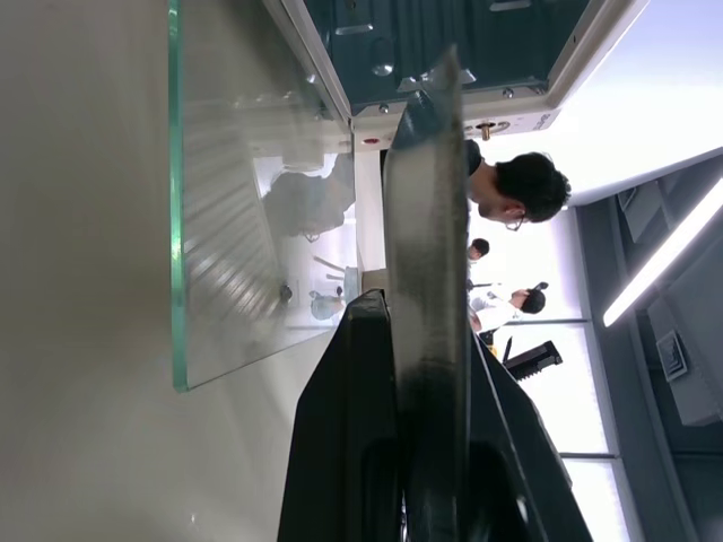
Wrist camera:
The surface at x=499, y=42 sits thirty-three centimetres from the camera.
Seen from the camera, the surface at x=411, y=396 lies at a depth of six centimetres.
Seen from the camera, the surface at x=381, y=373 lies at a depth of seven centimetres.
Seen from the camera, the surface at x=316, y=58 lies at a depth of twenty-nine centimetres.
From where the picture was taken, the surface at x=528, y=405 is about six centimetres away.
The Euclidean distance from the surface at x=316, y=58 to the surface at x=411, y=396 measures twenty-eight centimetres.
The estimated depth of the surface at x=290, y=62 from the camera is twenty-eight centimetres.
